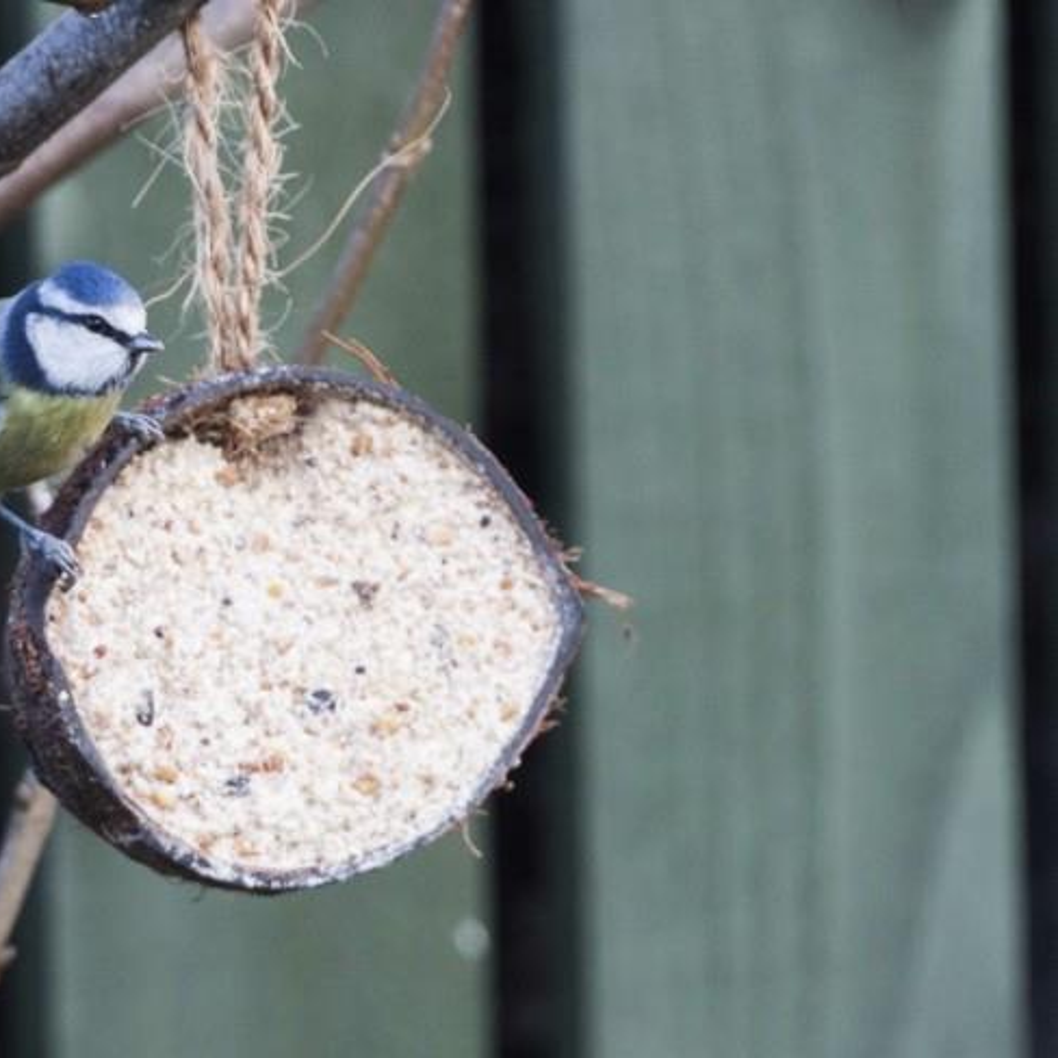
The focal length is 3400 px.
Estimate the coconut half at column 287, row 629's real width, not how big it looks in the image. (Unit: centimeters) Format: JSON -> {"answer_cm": 11.7}
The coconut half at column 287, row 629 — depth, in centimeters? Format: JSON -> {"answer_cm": 71.7}
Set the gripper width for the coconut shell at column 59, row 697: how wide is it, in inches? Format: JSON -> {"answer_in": 4.3}
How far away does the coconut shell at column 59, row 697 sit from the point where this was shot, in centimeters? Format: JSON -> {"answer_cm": 66.1}
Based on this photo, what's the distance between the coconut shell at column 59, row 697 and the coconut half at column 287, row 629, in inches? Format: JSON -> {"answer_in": 2.8}
